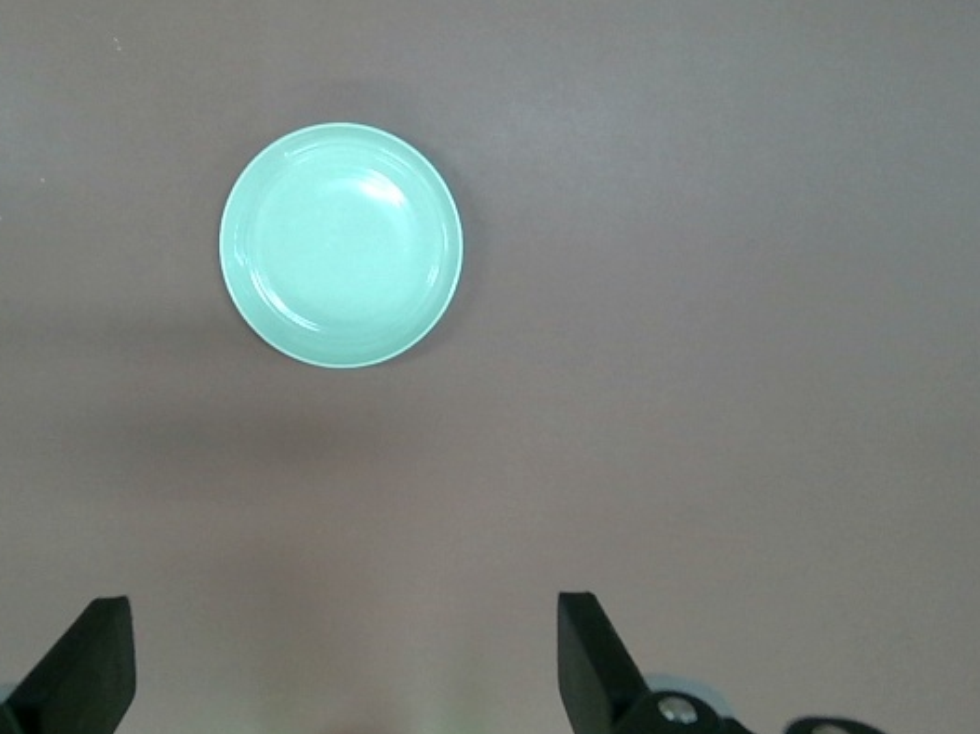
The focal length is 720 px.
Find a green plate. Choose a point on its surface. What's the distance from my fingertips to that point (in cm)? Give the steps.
Where the fingertips would meet: at (345, 606), depth: about 16.4 cm
Green plate: at (339, 242), depth: about 60.5 cm
Forward = object depth - fingertip depth = 60.5 - 16.4 = 44.1 cm
Right of the fingertips: about -3.4 cm
Down from the fingertips: about -14.6 cm
Straight-line distance = sqrt(forward^2 + right^2 + down^2) = sqrt(44.1^2 + (-3.4)^2 + (-14.6)^2) = 46.6 cm
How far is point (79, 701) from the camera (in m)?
0.123
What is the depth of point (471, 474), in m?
0.643
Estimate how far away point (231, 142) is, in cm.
59.6
